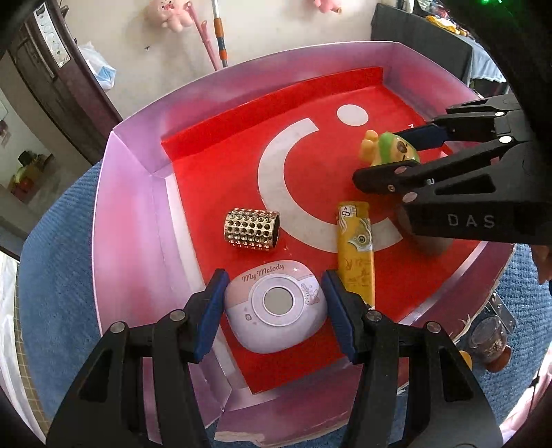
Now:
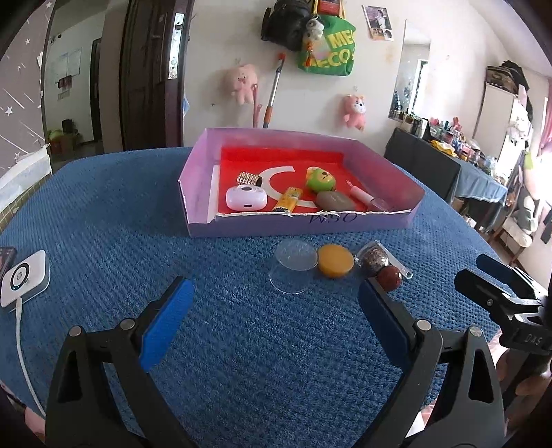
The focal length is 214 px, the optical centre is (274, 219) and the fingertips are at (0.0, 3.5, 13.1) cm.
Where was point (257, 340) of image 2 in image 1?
out of view
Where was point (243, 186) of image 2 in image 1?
[259, 275]
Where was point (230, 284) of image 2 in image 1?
out of view
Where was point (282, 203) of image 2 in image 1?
[352, 281]
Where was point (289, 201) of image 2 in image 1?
[364, 266]
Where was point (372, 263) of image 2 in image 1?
[486, 352]
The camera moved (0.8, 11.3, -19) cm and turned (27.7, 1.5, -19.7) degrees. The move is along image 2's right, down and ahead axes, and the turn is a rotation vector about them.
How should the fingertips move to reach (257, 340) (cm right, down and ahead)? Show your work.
Same point in image 1: out of view, so can't triangulate
Depth by eye ≈ 14.0 cm
Right of the camera ≈ -1.2 cm
Down from the camera ≈ 9.0 cm
Offset = (right, down, depth) - fingertips = (-1.2, 9.0, 14.0) - (0.0, 3.5, 13.1) = (-1.2, 5.5, 0.9) cm
Between the fingers? no
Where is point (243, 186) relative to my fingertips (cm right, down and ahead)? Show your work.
Same point in image 1: (259, 275)
Lens distortion: small
Without the rotation = (259, 275) rotated by (-27.7, -1.5, 19.7) degrees = (203, 398)
Disparity in y = 398 - 186 = 212 px
Pixels from centre = 398 - 219 = 179 px
Depth = (focal length * move down - pixels from centre * move ahead) / disparity = (214 * 11.3 - 179 * (-19)) / 212 = (2418.2 - (-3401)) / 212 = 5819.2 / 212 = 27.4 cm
Right of the camera ≈ -4.0 cm
Down from the camera ≈ -4.4 cm
Offset = (right, down, depth) - fingertips = (-4.0, -4.4, 27.4) - (0.0, 3.5, 13.1) = (-4.0, -7.9, 14.3) cm
Between the fingers? no
